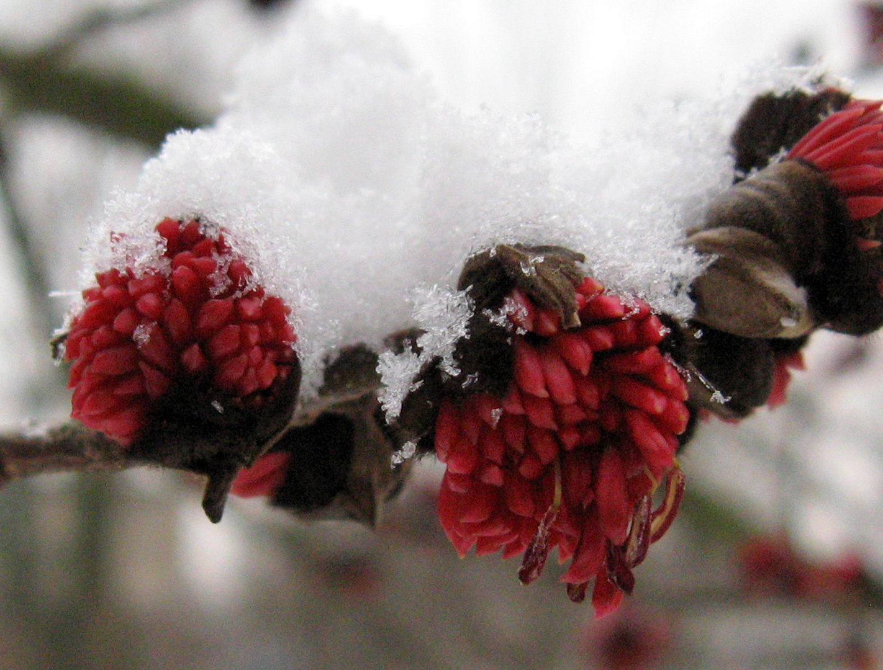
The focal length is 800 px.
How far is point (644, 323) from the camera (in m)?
0.035
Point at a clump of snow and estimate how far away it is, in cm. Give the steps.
Pixel: (416, 192)
Endpoints: (110, 208), (729, 181)
Size in pixels = √((729 - 110)² + (208 - 181)²) = 620 px
Real size ≈ 3.3 cm
Distance = focal length × real size / size in pixels = 800 × 3.3 / 620 = 4.3 cm
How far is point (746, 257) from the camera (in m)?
0.038
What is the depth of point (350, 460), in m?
0.046
